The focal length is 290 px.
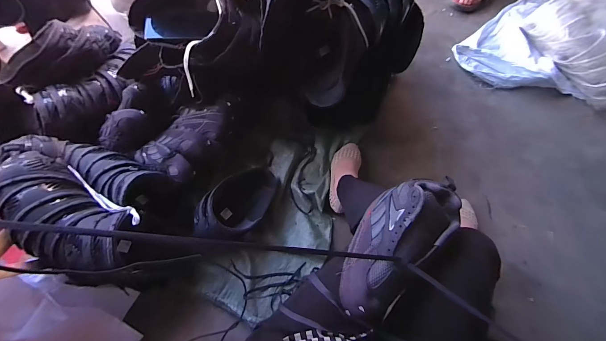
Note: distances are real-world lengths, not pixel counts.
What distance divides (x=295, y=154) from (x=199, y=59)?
412 millimetres

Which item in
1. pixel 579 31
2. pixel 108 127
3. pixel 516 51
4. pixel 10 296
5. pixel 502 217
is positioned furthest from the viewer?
pixel 516 51

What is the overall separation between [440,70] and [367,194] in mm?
793

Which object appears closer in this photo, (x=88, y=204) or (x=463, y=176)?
(x=88, y=204)

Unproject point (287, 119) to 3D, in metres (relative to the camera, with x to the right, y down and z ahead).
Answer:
(-0.050, -0.168, 0.933)

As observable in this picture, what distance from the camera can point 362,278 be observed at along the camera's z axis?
0.428 m

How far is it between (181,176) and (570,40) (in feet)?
4.857

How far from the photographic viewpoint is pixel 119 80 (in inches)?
35.51

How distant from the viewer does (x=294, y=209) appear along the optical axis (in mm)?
911

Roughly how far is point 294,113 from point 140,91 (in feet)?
1.488

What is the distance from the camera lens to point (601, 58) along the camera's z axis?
1.038 meters

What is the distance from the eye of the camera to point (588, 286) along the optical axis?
0.994m

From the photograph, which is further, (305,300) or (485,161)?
(485,161)

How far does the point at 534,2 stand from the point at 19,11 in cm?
209.6

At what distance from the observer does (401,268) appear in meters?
0.428

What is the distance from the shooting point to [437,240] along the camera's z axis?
434mm

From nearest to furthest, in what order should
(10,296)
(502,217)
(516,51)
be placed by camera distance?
1. (10,296)
2. (502,217)
3. (516,51)

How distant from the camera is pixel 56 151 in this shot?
71.3 centimetres

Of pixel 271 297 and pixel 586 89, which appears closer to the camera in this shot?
pixel 271 297

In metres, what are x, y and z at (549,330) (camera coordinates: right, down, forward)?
(0.681, 0.442, 0.779)

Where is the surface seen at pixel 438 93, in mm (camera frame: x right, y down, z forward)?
(511, -290, 1056)

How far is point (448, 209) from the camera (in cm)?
45.8

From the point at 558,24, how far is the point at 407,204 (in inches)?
47.70
